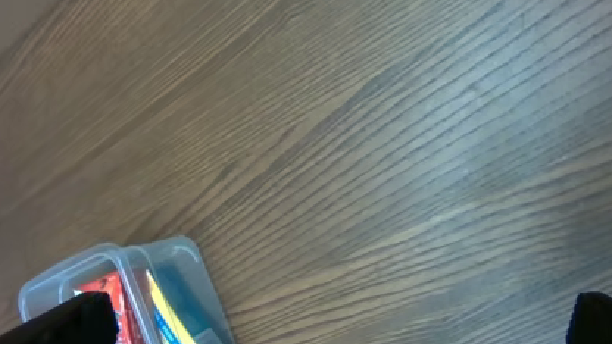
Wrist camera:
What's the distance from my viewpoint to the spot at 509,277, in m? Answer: 0.352 meters
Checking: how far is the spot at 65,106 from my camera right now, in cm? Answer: 54.0 centimeters
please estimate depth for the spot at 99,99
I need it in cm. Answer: 51.6 centimeters
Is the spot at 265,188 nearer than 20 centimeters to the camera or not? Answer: No
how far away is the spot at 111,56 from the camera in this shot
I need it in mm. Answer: 505 millimeters
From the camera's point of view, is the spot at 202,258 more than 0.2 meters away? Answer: Yes
